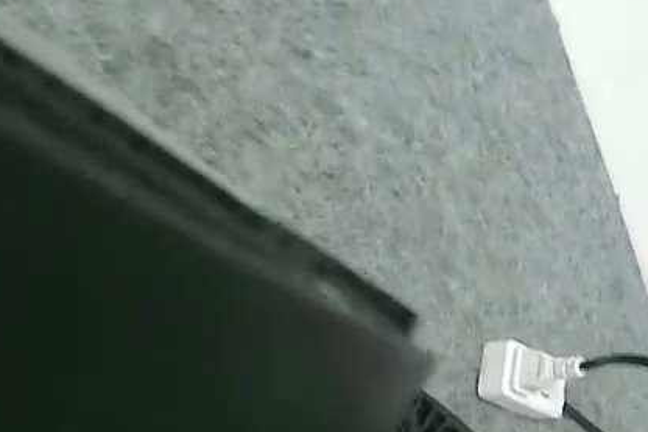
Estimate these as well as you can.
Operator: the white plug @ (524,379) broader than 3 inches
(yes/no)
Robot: no
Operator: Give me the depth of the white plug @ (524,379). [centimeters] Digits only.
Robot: 35.1
